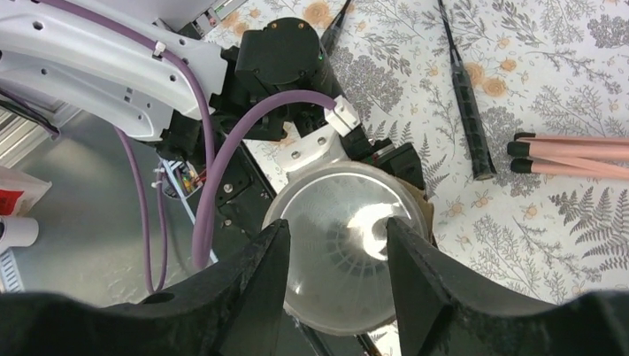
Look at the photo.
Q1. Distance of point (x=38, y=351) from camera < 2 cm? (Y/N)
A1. N

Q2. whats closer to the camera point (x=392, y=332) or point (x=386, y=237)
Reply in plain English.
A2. That would be point (x=386, y=237).

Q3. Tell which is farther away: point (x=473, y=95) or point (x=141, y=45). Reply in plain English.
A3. I think point (x=473, y=95).

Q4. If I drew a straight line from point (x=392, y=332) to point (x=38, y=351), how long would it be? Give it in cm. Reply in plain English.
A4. approx 51.5 cm

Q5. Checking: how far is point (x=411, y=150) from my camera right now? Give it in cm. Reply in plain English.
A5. The camera is 28.7 cm from point (x=411, y=150).

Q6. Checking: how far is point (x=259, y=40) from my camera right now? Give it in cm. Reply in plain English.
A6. Close to 29.8 cm.

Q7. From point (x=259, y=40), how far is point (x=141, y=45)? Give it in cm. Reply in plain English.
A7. Estimated: 9.7 cm.

